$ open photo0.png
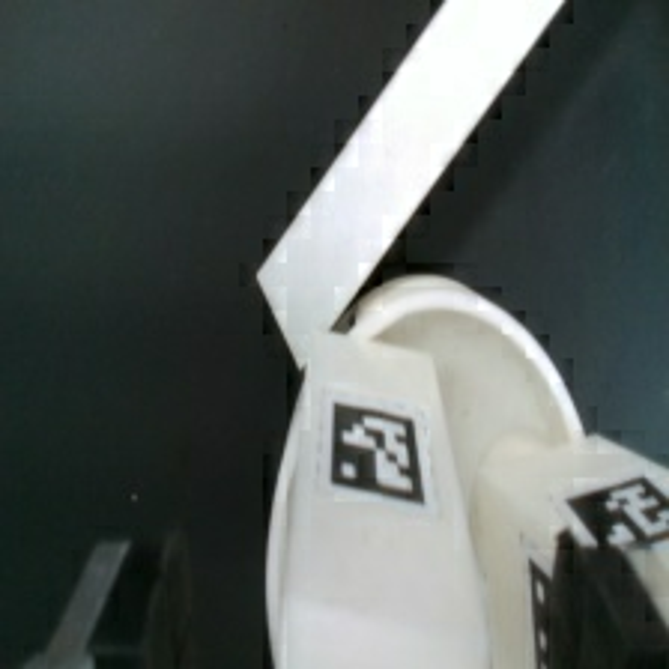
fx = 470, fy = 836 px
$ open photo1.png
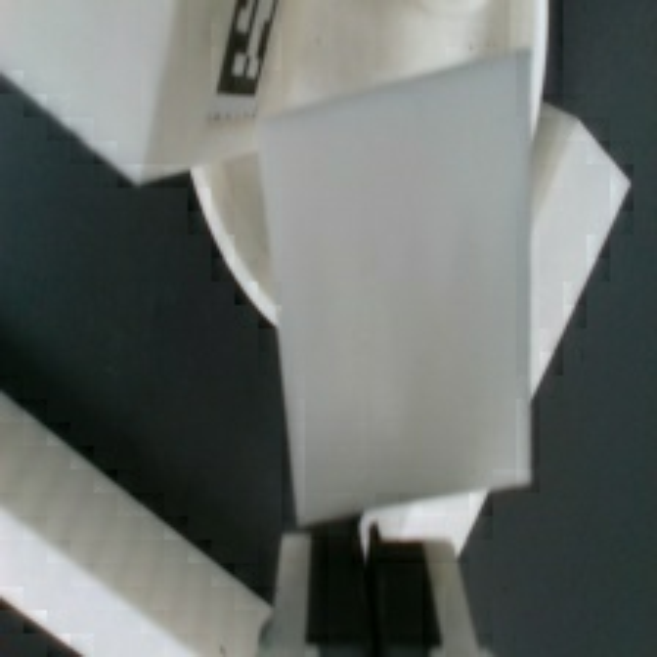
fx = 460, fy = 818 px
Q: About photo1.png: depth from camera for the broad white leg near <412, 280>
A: approx. 6.4 cm
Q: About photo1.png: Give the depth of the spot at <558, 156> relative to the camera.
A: approx. 13.4 cm
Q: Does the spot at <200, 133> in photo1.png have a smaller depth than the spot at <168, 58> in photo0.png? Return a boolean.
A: true
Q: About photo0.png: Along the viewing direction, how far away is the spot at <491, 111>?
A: approx. 16.1 cm
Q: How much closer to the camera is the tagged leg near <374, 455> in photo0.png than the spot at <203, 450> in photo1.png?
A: 8.3 cm
